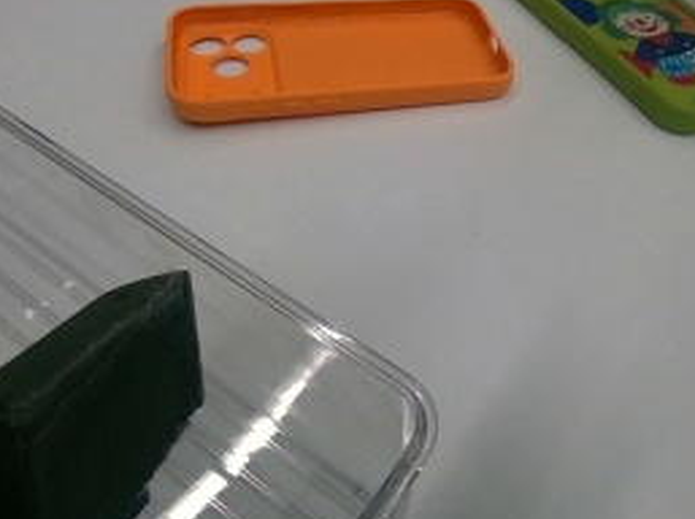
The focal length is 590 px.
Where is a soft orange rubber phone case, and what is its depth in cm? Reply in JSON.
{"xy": [290, 58], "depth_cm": 27.8}
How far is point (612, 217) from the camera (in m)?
0.233
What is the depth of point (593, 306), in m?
0.206
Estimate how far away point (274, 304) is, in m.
0.195
